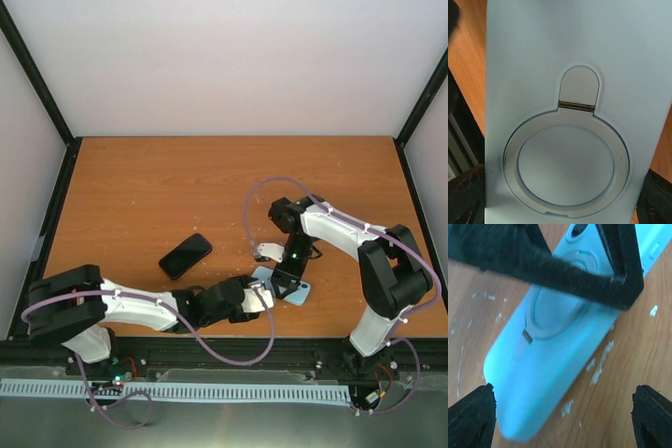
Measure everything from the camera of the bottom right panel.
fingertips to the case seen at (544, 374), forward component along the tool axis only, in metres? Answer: 0.017 m
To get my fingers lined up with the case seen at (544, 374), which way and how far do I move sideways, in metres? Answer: 0.009 m to the left
